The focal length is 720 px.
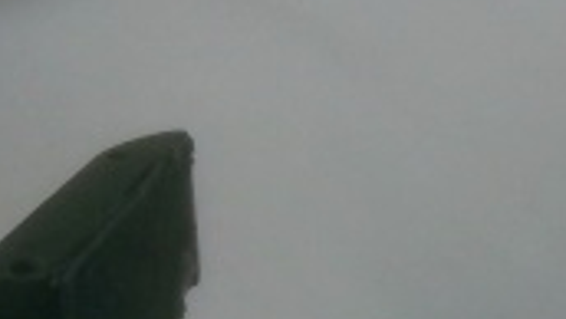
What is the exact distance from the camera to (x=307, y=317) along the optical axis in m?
0.210

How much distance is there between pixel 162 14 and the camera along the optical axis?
0.321 metres

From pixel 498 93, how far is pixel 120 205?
0.661 feet

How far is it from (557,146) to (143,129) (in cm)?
15.0

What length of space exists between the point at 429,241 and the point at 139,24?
168 mm

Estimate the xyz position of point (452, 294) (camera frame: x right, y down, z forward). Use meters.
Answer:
(0.050, 0.039, 0.206)

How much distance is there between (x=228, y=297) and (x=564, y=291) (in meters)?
0.099

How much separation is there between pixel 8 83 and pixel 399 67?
157mm

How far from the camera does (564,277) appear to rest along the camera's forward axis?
0.201 metres

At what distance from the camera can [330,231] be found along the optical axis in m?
0.229

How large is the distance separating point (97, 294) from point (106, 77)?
0.235 metres

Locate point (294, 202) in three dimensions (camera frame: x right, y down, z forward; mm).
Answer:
(5, 14, 239)

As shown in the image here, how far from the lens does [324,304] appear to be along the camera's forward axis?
212 mm

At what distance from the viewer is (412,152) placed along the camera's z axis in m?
0.244

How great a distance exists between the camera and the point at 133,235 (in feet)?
0.265

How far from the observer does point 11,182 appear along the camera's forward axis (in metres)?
0.268

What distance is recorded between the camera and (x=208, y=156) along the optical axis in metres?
0.260

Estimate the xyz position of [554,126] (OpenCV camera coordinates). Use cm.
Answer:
(9.5, -1.1, 23.9)
